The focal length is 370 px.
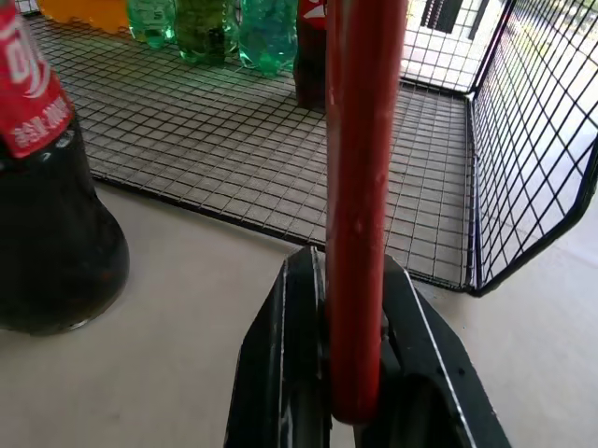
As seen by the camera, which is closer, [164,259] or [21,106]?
[21,106]

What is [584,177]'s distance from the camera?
0.394 feet

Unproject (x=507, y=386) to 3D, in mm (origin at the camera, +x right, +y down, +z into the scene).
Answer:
(82, 64, 141)

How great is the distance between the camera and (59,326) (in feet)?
0.453

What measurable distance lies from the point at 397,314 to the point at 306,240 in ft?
0.392

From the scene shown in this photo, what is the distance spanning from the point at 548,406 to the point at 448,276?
0.209 feet

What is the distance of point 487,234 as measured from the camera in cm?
20.2

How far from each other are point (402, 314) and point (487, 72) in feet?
1.075

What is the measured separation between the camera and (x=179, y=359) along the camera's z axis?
0.138 metres

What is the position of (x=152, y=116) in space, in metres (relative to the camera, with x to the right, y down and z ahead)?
(-0.104, -0.077, 0.265)

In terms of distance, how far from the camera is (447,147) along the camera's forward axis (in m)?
0.274

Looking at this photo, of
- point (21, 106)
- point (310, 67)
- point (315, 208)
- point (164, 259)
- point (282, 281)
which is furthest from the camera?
point (310, 67)

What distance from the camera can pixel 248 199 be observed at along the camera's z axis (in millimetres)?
207

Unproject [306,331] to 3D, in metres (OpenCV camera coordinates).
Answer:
(0.002, 0.020, 0.065)

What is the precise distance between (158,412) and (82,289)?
5.3cm

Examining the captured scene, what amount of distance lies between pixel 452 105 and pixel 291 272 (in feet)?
1.036

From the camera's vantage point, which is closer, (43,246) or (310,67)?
(43,246)

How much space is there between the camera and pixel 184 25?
1.028 ft

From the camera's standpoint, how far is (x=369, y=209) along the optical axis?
0.174 feet

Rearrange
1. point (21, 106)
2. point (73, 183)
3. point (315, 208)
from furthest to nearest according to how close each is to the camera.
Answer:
point (315, 208)
point (73, 183)
point (21, 106)

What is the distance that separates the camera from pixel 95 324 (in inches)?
5.82

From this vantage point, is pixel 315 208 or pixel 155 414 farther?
pixel 315 208
